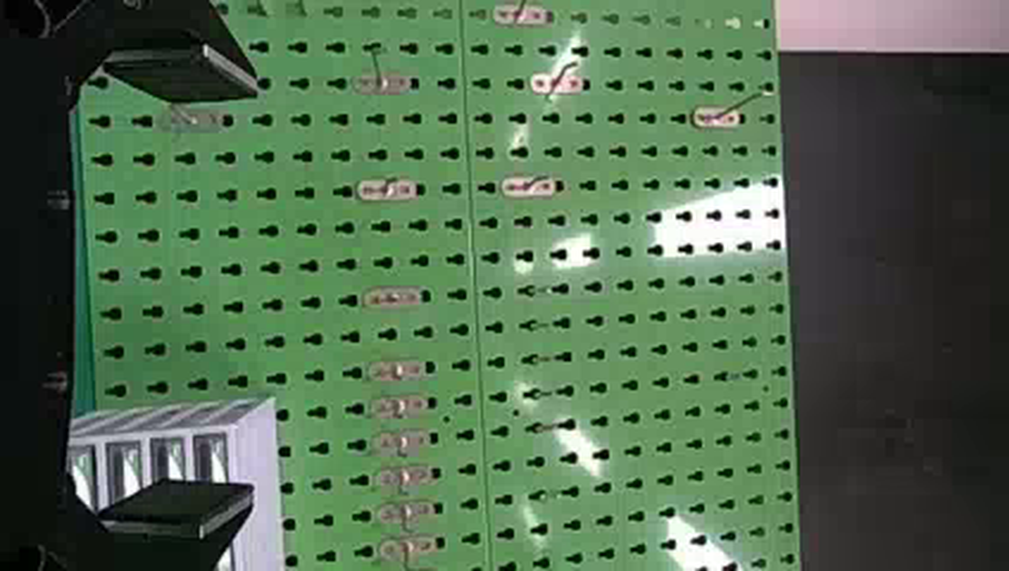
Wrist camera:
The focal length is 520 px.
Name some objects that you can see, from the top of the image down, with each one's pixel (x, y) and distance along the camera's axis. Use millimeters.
1. green perforated pegboard: [500, 296], 760 mm
2. metal pegboard hook: [398, 408], 717 mm
3. white storage box: [113, 455], 524 mm

